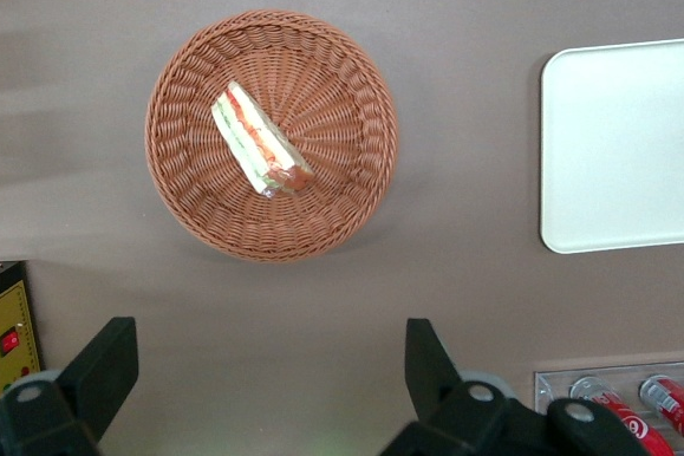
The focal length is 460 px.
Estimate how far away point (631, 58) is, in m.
0.568
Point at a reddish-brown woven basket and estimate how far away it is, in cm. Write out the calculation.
Pixel: (314, 83)
Edge pixels: (271, 11), (271, 261)
Apparent size = 261 - 11 = 250 px
Physical size ≈ 29.1 cm
Depth = focal length × physical size / apparent size = 460 × 29.1 / 250 = 53.5 cm
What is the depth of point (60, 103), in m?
0.573
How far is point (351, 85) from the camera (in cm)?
55.3
